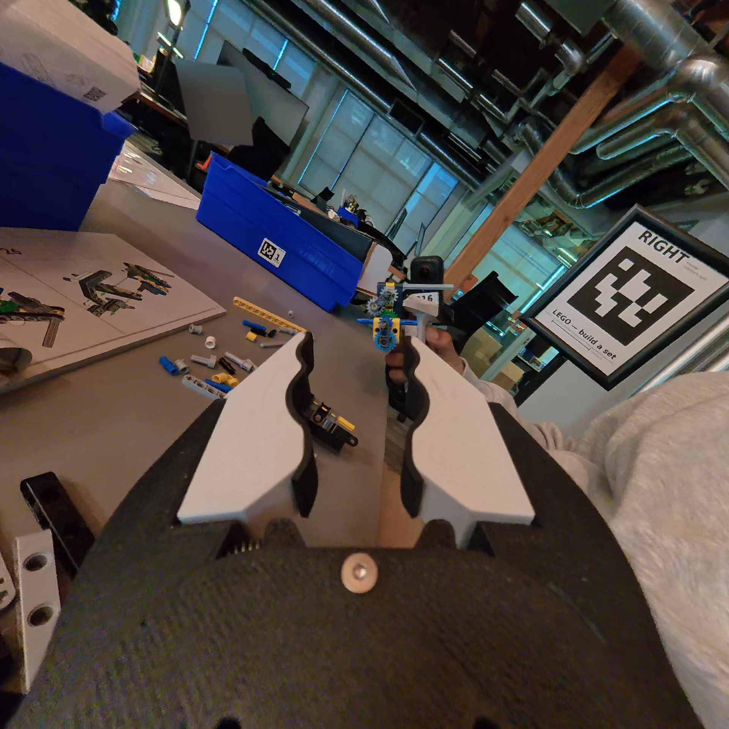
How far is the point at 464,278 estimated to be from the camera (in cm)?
278.9

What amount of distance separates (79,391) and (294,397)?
0.138 m

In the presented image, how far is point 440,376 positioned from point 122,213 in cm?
43.5

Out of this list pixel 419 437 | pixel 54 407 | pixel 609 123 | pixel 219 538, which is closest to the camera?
pixel 219 538

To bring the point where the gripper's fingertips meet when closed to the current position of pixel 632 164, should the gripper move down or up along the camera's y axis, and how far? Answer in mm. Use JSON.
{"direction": "up", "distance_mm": 1792}

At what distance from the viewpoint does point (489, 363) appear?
445.8 centimetres

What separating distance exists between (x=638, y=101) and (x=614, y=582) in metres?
3.134

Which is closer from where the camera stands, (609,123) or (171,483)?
(171,483)

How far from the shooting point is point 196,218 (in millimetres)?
502

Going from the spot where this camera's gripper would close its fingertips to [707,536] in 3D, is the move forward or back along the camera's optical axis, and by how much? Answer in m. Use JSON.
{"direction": "forward", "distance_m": 0.021}

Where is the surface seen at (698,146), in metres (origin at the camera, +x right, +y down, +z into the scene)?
(2.122, -1.385, 1.942)

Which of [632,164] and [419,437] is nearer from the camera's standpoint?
[419,437]

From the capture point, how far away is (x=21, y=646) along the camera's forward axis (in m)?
0.085

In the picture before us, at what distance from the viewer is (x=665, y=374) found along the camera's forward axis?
232.9cm

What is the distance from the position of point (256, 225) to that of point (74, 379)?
0.401 meters

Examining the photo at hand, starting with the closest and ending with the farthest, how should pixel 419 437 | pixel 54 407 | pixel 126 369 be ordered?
pixel 419 437, pixel 54 407, pixel 126 369

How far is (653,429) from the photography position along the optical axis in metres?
0.248

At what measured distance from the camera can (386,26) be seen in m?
3.725

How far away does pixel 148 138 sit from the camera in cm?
377.8

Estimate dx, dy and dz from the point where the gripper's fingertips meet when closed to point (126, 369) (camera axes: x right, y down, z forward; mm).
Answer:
(-144, 17, 32)

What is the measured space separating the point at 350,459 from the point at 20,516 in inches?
7.01

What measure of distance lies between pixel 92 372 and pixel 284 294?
0.322 m

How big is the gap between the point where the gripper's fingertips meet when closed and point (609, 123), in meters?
3.304

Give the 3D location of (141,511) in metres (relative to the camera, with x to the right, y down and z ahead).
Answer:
(-0.046, 0.030, 0.063)

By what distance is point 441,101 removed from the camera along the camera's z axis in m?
4.302

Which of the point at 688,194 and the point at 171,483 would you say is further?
the point at 688,194

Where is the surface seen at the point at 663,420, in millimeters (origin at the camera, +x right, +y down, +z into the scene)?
(250, 47, 256)
